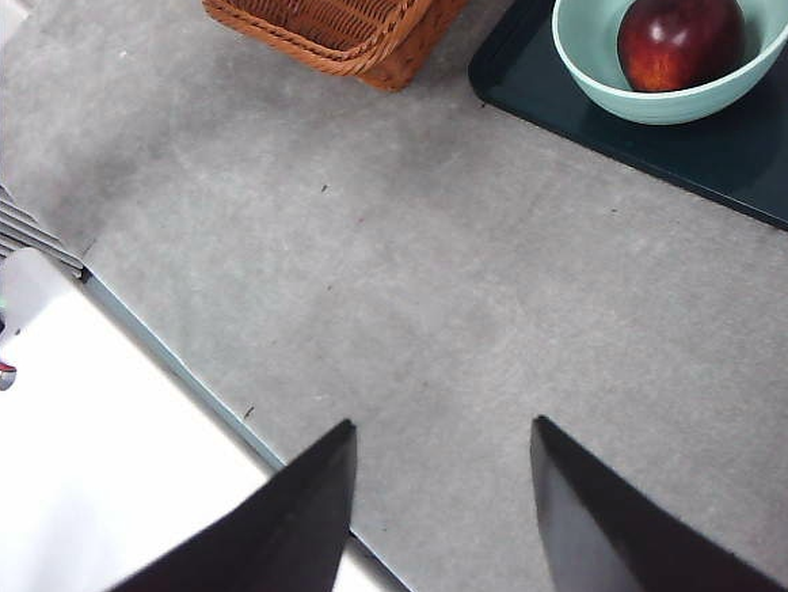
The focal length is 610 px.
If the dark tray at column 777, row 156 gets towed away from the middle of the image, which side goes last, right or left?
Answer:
Left.
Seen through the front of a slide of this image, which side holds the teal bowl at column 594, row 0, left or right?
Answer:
Right.
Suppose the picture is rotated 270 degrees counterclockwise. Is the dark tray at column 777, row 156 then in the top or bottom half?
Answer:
Bottom.
